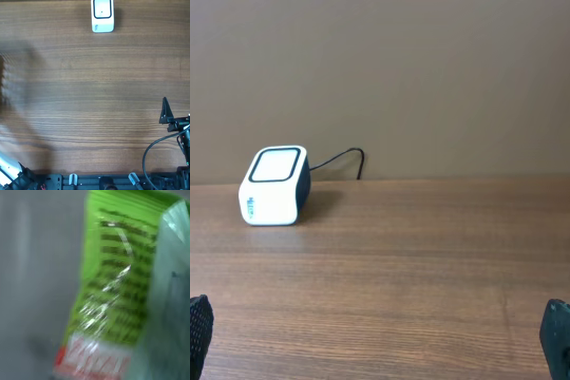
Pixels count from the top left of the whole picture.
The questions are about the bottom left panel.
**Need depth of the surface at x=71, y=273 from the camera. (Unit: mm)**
Close to 143 mm.

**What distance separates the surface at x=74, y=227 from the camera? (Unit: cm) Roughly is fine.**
It's 14 cm away.

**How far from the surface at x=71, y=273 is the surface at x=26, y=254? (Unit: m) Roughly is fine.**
I'd say 0.02 m.

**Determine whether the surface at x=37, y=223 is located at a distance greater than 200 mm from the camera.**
no

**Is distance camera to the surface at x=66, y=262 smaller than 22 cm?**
yes

